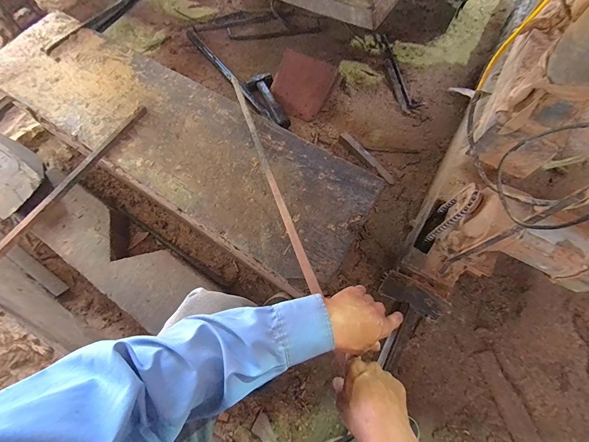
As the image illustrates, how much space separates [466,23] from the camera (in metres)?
1.27

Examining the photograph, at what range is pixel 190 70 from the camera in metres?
1.23

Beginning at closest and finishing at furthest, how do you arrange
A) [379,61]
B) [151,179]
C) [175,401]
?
[175,401]
[151,179]
[379,61]

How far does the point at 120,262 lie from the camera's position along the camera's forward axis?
80.4 centimetres

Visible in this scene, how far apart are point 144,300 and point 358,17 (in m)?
0.99

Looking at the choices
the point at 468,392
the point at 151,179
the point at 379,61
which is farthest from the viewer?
the point at 379,61

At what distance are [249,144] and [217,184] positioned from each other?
0.13 m

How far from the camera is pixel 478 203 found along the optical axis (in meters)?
0.62

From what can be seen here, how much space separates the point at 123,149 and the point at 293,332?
26.11 inches

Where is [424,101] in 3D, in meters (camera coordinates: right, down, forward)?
(0.506, -0.465, 1.131)

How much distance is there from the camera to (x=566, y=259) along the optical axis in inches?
23.04

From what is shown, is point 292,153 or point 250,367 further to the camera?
point 292,153

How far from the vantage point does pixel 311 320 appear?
1.078 feet

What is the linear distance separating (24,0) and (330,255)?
1.42 metres

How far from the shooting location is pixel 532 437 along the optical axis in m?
0.70

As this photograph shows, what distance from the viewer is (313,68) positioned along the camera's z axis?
106.4 cm

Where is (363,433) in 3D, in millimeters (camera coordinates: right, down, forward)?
(72, 221, 303)

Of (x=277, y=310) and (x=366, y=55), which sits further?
(x=366, y=55)

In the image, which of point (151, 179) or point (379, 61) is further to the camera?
point (379, 61)

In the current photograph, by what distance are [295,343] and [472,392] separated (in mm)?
719

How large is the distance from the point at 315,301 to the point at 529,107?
0.57 m

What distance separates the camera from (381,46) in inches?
48.58

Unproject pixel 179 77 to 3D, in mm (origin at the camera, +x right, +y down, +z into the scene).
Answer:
(-319, -399, 809)
